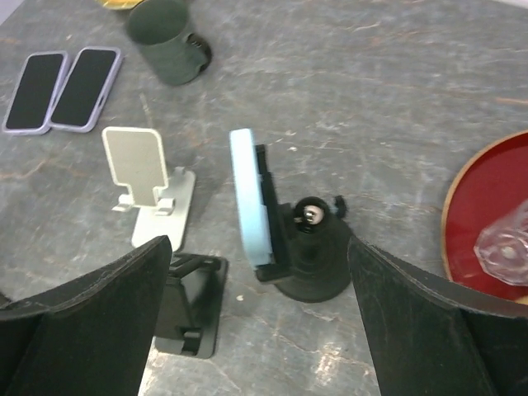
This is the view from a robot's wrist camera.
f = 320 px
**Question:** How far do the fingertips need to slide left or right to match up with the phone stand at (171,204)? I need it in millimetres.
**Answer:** I'd say 101 millimetres left.

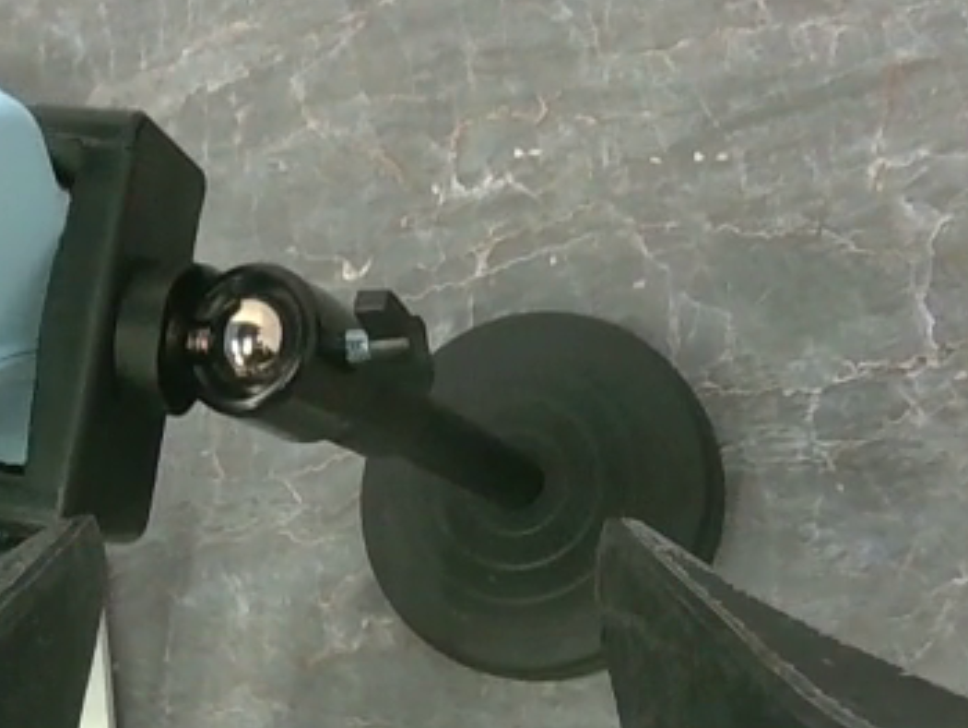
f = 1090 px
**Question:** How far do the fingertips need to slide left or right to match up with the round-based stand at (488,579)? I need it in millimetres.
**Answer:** I'd say 39 millimetres right.

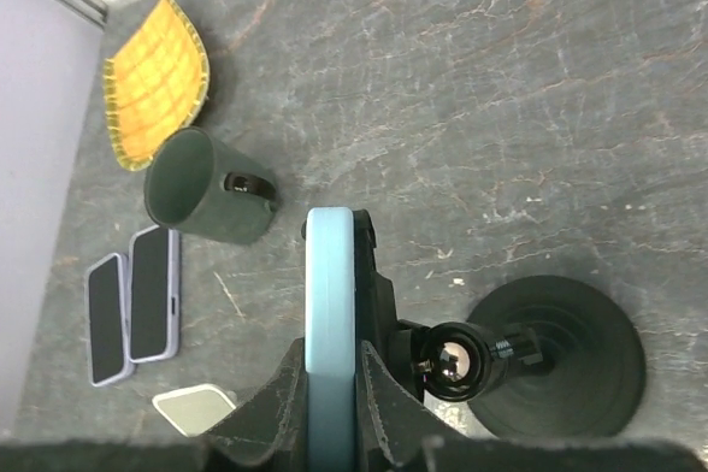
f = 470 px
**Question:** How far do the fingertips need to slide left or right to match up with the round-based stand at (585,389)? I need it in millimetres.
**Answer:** I'd say 146 millimetres right.

